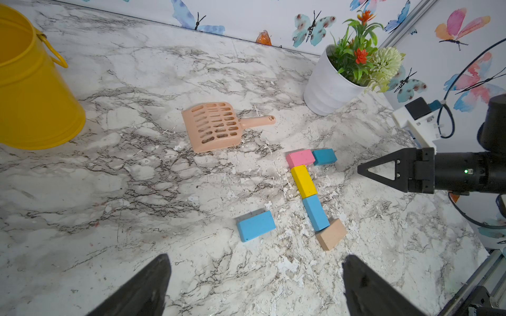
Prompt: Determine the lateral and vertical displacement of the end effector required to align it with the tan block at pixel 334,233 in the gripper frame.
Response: The alignment correction needed for the tan block at pixel 334,233 in the gripper's frame is 0.145 m right and 0.168 m down.

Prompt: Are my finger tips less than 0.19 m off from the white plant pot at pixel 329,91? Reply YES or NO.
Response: NO

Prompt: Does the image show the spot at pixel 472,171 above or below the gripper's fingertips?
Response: In the image, the spot at pixel 472,171 is above the gripper's fingertips.

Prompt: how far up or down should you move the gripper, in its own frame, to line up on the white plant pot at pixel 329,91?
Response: For the arm to point straight at the white plant pot at pixel 329,91, its up/down shift in the gripper's frame is 0.037 m up.

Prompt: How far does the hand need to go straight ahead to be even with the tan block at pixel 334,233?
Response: About 0.171 m.

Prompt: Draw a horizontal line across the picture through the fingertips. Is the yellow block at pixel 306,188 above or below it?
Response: In the picture, the yellow block at pixel 306,188 is above the fingertips.

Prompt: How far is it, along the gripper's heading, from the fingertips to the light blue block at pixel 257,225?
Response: Approx. 0.144 m.

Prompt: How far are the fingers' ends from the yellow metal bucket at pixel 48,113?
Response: Estimated at 0.292 m.

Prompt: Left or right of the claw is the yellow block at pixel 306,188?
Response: The answer is right.

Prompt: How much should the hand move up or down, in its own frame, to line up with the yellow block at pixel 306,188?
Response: The TCP, moving up or down in the tool frame to center on the yellow block at pixel 306,188, needs to go 0.109 m down.

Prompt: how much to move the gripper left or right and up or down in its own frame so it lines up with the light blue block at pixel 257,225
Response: It's 0.003 m right and 0.123 m down in the gripper's frame.

